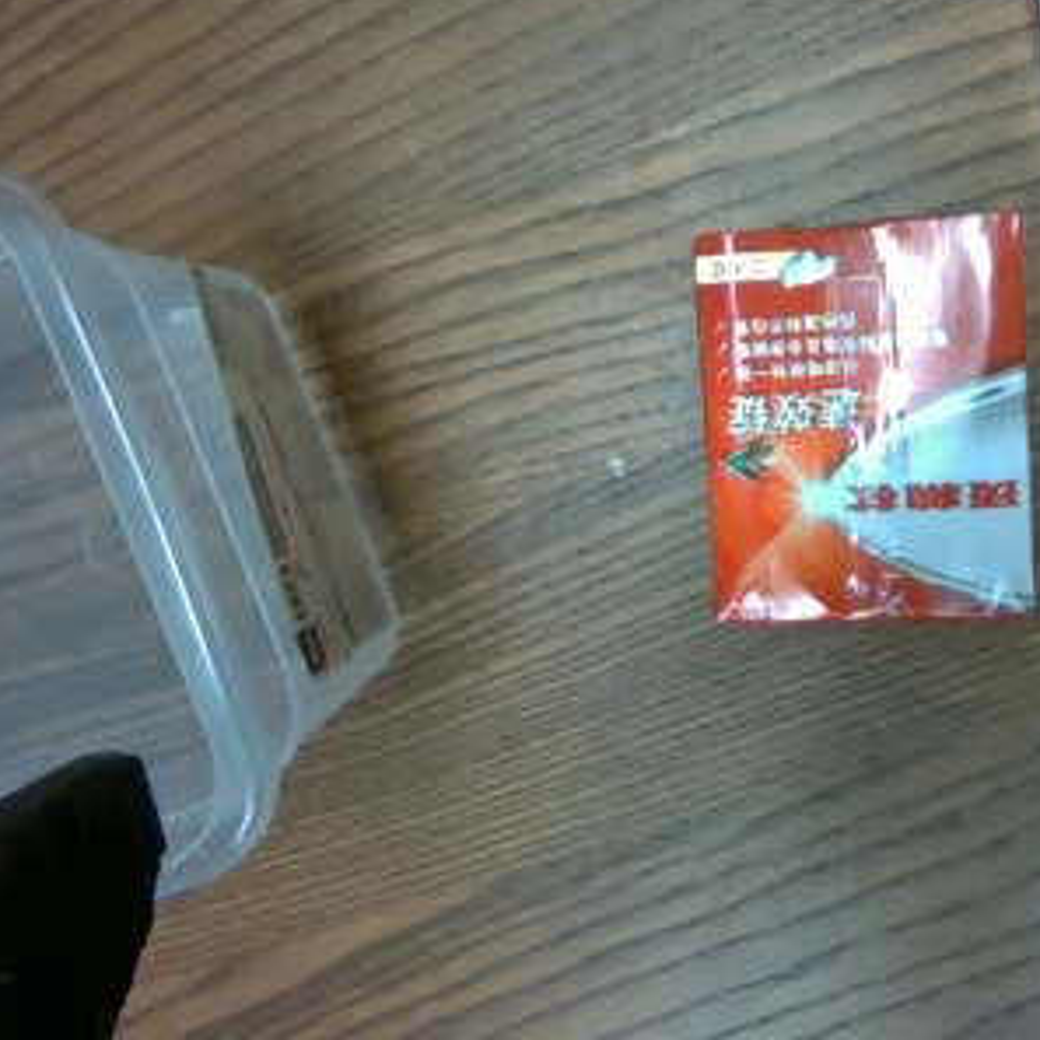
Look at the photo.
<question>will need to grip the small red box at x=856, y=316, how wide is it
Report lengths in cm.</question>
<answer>The real-world width of the small red box at x=856, y=316 is close to 6.8 centimeters.</answer>
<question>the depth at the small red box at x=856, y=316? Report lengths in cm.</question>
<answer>In camera coordinates, the small red box at x=856, y=316 has a depth of 24.4 centimeters.</answer>
